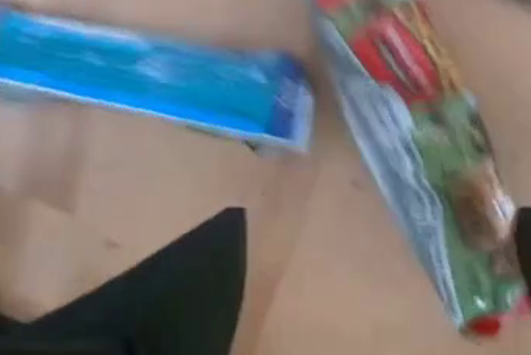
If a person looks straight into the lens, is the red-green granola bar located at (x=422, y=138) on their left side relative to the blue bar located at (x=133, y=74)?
yes
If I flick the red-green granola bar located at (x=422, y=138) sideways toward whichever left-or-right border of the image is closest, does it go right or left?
right
